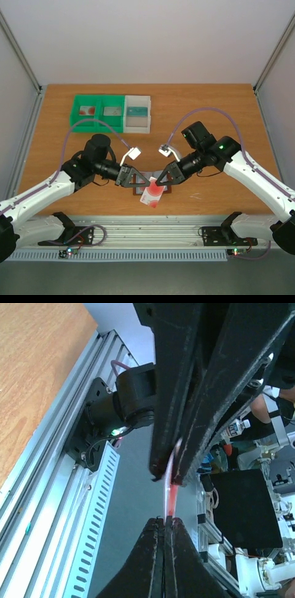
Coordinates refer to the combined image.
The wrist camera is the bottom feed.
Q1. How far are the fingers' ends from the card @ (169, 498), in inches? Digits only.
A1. 0.7

